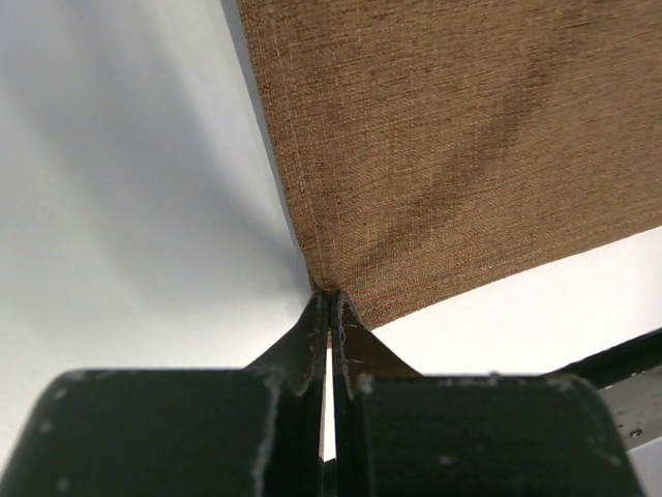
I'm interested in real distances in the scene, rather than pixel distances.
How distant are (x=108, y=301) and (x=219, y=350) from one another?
4.3 centimetres

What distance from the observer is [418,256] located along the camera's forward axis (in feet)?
0.522

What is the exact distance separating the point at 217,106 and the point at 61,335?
0.299 feet

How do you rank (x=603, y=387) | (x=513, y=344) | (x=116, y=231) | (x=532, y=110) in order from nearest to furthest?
1. (x=116, y=231)
2. (x=532, y=110)
3. (x=513, y=344)
4. (x=603, y=387)

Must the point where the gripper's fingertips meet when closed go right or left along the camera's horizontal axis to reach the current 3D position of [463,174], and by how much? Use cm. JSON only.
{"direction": "right", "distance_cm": 5.0}

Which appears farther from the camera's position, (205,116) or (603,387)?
(603,387)

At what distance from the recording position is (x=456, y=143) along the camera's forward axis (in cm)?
13.9

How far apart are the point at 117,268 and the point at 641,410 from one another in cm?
36.7

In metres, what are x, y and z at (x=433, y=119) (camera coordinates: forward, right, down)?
(0.133, 0.034, -0.041)

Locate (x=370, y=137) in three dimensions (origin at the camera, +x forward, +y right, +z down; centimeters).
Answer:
(13.0, 1.3, -3.4)

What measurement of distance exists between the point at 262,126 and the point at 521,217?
11.0 cm

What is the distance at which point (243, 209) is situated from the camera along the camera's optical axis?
126 millimetres

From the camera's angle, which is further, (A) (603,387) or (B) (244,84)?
(A) (603,387)

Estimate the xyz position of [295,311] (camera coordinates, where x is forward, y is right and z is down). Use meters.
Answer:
(0.154, -0.013, 0.025)

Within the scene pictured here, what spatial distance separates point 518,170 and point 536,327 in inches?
3.86

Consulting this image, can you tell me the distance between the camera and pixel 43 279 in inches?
4.74

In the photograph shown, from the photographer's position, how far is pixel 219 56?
0.103 metres

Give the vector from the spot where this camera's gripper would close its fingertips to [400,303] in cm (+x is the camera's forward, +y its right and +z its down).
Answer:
(2.0, 3.1, 0.7)

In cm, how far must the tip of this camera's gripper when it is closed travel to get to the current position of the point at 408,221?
4.0

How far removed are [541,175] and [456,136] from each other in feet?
0.141

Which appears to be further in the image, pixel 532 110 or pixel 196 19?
pixel 532 110

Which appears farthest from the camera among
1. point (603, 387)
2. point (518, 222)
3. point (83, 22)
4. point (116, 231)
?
point (603, 387)

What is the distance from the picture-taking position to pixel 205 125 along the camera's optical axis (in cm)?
11.0

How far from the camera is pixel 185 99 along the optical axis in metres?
0.105

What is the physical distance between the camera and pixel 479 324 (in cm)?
19.2

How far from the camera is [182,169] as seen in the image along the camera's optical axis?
0.115 metres

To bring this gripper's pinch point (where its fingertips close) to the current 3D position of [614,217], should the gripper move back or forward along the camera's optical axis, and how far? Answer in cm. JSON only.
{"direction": "forward", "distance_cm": 2.7}
